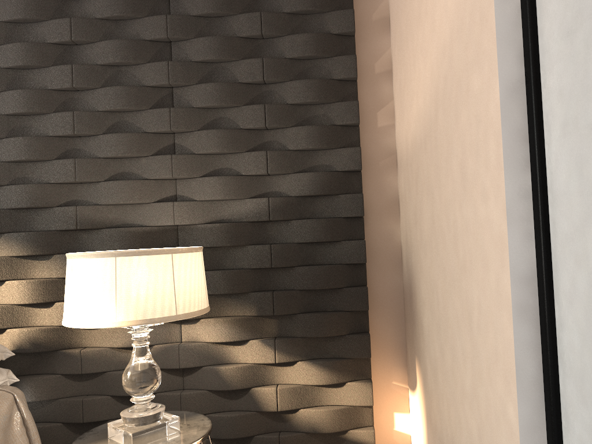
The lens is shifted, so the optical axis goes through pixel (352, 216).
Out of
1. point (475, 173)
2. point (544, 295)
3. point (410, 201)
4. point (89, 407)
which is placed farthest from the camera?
point (89, 407)

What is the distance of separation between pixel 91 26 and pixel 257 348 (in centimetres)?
154

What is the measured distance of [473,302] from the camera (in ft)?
3.30

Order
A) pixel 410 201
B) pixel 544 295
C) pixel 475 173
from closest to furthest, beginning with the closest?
pixel 544 295 < pixel 475 173 < pixel 410 201

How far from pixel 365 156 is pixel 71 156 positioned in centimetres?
126

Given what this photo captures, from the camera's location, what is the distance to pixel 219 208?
2177mm

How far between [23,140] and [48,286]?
2.03ft

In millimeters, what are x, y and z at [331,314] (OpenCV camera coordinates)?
(-86, 412, 2141)

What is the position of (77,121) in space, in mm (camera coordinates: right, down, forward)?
(-1150, -400, 2134)

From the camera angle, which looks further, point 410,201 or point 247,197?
point 247,197

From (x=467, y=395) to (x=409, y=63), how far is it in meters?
1.10

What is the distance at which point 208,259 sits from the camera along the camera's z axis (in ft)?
7.08

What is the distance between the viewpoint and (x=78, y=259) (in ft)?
5.14

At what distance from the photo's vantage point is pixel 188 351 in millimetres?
2118

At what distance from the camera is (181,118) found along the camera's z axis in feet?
7.07

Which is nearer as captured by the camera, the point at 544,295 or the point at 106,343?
the point at 544,295

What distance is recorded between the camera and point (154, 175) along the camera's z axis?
2149 millimetres

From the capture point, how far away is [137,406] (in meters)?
1.71

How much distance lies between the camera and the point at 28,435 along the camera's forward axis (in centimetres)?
197

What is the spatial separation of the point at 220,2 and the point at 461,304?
5.66 feet

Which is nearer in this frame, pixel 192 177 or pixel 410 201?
pixel 410 201

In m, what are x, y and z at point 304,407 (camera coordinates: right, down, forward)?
(-0.20, 0.80, 2.14)

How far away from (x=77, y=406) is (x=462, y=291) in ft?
5.91
